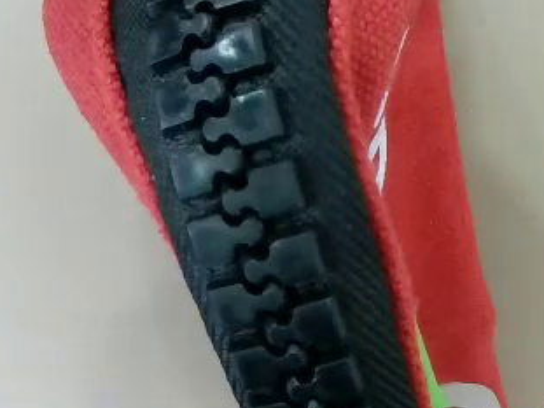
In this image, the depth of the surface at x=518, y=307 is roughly 17.9 centimeters.
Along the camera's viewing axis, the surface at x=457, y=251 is 16.2 centimeters out.
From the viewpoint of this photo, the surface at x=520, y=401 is 19.0 centimeters away.
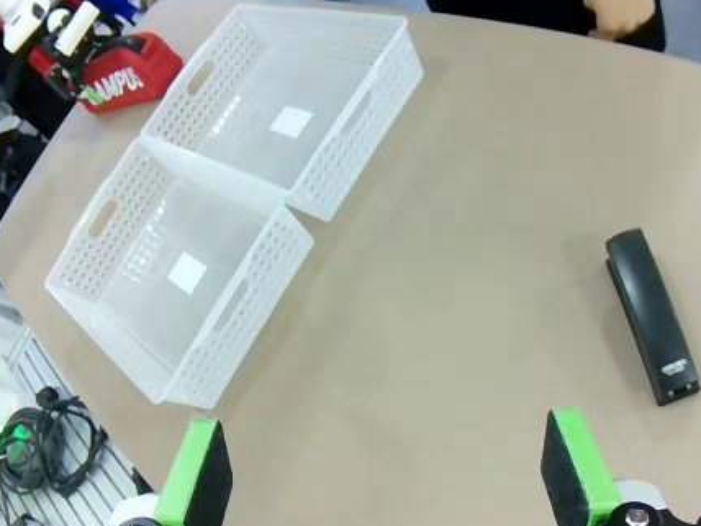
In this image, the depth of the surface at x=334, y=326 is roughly 52.3 centimeters.
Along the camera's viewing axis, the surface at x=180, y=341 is 60.6 centimeters out.
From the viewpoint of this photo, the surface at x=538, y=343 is 42.8 centimeters away.
